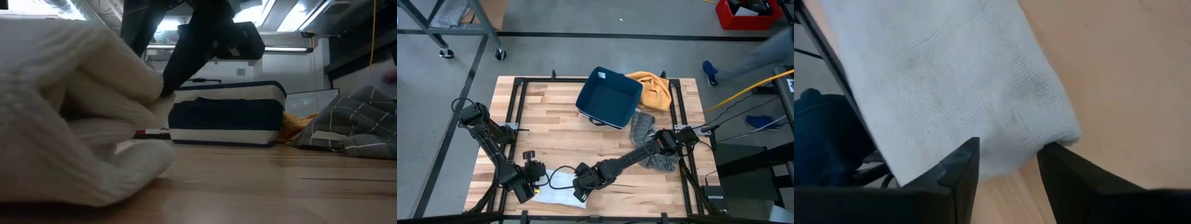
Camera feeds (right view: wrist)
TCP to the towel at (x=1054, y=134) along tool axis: 0.7 centimeters
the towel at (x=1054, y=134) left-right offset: right by 2.5 centimeters
